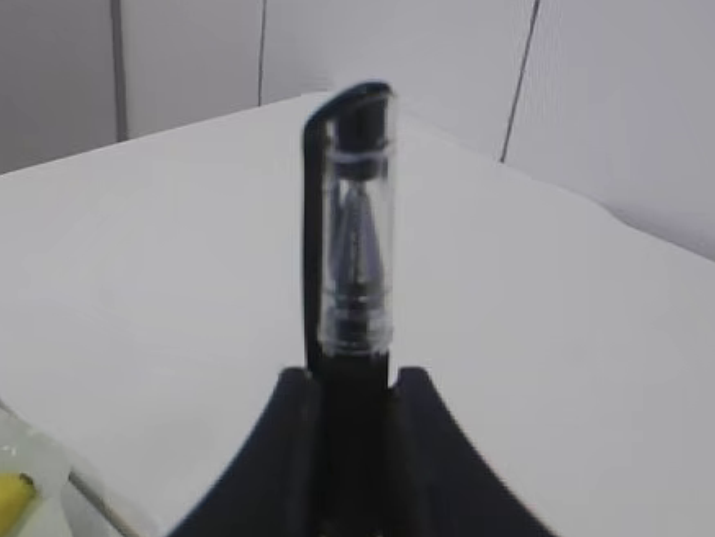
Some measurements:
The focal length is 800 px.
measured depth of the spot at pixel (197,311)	626 mm.
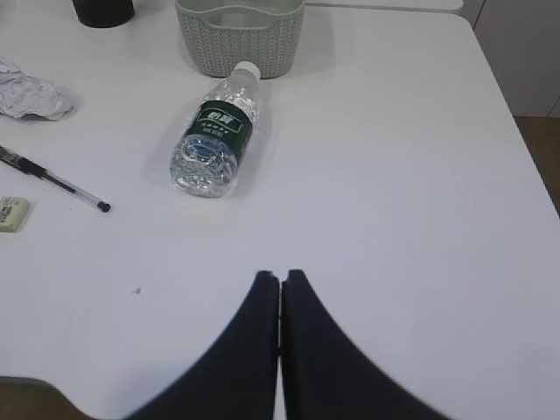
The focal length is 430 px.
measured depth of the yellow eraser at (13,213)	391 mm.
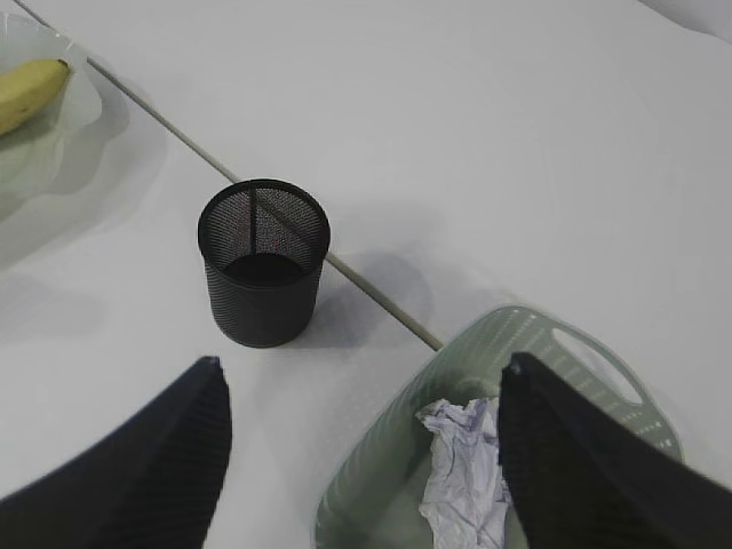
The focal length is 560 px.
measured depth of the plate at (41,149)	479 mm.
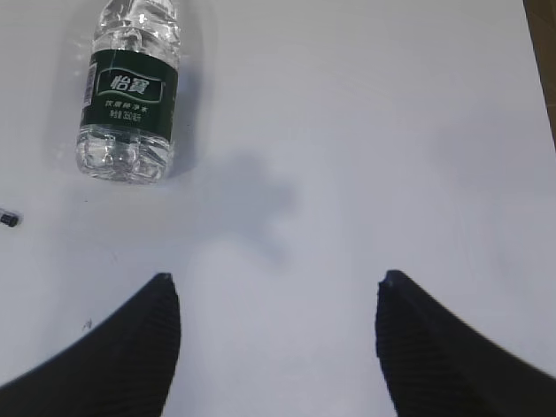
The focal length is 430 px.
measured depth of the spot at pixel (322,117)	358 mm.
